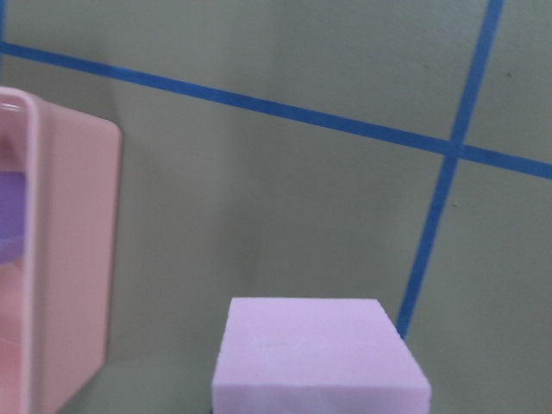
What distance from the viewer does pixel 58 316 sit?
27.7 cm

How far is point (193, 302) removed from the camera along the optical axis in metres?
0.34

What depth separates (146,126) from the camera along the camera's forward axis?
33.0 centimetres

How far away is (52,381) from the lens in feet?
0.92

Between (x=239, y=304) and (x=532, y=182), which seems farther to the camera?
(x=532, y=182)

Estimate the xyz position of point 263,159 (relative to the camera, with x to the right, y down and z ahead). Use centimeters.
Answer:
(-1.0, -3.7, 31.4)

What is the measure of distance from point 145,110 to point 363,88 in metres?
0.18

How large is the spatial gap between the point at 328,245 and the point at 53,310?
20.1 centimetres

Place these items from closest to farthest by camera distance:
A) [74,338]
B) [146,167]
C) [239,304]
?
[239,304] < [74,338] < [146,167]

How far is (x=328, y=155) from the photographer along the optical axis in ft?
0.99

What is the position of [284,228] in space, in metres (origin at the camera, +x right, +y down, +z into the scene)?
(0.006, 0.018, 0.316)

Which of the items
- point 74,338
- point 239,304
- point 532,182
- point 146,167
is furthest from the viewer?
point 146,167

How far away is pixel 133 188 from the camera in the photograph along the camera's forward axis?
338 millimetres

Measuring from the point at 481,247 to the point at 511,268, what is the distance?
0.083 feet

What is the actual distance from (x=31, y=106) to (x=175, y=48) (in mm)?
126

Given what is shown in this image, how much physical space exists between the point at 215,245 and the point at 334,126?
5.34 inches

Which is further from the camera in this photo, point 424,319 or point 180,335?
point 180,335

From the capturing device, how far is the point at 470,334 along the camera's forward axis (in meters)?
0.30

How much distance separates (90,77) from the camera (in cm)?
33.6

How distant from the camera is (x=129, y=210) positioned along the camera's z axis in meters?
0.34

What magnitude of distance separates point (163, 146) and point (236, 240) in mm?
99

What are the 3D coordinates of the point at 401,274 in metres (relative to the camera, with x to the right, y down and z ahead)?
(0.095, 0.052, 0.302)
